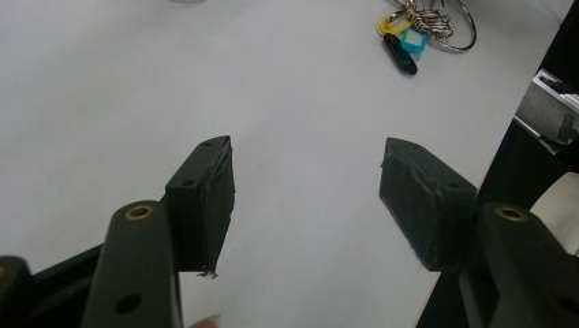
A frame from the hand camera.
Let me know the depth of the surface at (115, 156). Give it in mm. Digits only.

178

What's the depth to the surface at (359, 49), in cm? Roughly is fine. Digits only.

26

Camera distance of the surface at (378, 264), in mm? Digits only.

192

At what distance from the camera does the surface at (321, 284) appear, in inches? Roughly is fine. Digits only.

7

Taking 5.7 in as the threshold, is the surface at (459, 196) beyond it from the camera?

no

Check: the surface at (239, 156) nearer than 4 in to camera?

no

